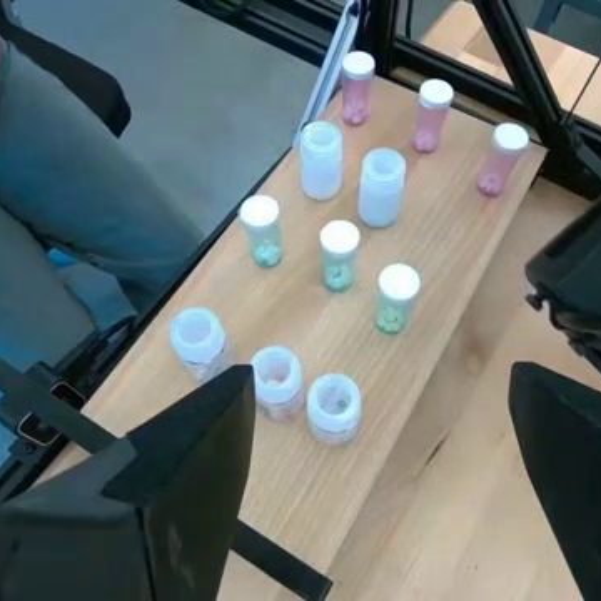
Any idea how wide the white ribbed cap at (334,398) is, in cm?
Just about 3.1 centimetres.

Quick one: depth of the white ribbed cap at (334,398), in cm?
Roughly 32.1 centimetres from the viewpoint.

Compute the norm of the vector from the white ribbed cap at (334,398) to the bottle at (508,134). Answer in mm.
It comes to 248 millimetres.

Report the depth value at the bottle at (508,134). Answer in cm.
Approximately 41.4 centimetres.

